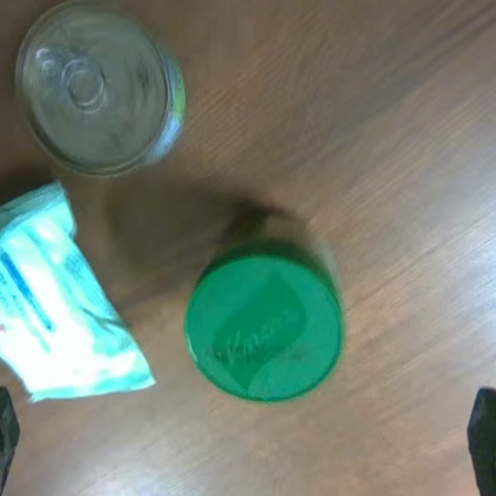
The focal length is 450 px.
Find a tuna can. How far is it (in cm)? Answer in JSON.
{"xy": [101, 88], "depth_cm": 21.2}
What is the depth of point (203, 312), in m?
0.18
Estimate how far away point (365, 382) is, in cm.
27.2
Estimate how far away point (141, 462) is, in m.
0.31
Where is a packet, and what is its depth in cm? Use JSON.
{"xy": [61, 338], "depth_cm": 24.2}
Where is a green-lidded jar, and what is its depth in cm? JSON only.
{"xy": [266, 318], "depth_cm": 17.9}
